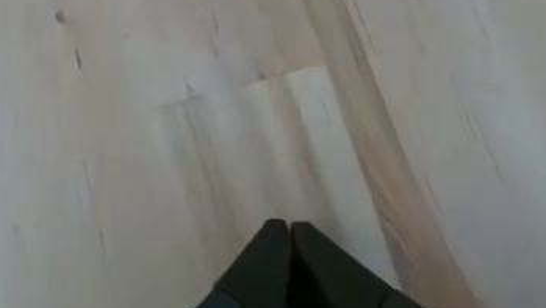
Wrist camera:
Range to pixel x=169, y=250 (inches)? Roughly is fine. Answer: 4 inches.
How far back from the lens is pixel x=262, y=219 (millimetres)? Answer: 104 millimetres.
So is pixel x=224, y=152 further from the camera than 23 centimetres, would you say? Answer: No.
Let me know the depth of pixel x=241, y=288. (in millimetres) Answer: 73 millimetres.
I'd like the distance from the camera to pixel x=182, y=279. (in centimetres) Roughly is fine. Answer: 10 centimetres.
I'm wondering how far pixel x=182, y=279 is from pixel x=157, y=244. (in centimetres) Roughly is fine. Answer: 1 centimetre.
